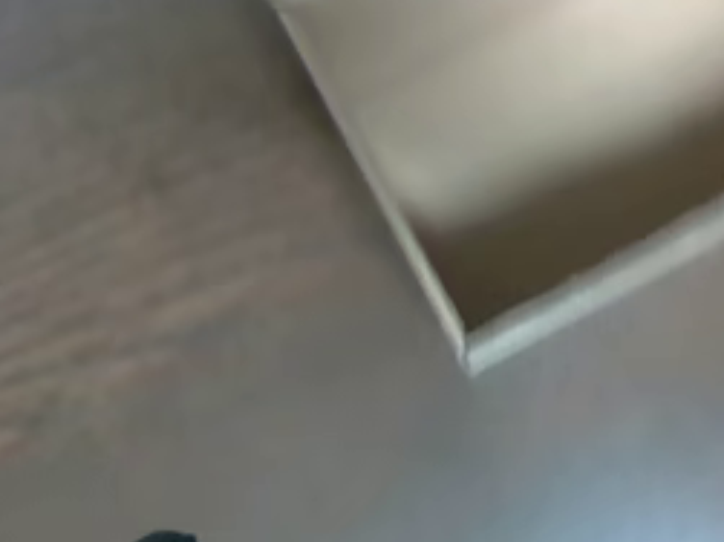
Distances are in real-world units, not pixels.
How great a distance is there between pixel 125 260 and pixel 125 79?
8.4 centimetres

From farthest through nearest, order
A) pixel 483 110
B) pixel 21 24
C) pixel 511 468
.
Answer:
pixel 21 24 → pixel 483 110 → pixel 511 468

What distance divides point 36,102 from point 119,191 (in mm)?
59

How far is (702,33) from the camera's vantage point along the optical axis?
1.318ft

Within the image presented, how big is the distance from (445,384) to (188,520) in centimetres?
12.0

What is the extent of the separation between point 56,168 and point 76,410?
0.108 meters

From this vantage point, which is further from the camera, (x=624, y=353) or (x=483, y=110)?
(x=483, y=110)

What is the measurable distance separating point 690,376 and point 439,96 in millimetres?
163

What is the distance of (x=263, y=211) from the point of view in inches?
16.49

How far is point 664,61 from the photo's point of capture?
1.319 feet

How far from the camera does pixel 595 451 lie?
38.0 cm

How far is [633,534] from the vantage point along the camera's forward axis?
0.372 meters

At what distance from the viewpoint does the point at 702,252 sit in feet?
1.267

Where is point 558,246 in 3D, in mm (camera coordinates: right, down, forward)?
(85, -11, 396)

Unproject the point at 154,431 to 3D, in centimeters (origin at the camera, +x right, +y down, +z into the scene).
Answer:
(-8.5, 6.7, 41.0)

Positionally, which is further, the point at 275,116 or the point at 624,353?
the point at 275,116

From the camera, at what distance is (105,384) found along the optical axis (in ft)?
1.367

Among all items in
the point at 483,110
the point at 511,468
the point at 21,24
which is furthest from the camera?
the point at 21,24

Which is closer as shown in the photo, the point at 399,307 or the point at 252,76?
the point at 399,307

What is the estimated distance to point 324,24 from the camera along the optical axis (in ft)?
1.129

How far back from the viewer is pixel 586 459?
38.0 cm

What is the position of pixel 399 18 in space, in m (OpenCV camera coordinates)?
(0.015, -0.098, 0.364)

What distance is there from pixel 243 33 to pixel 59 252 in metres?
0.127
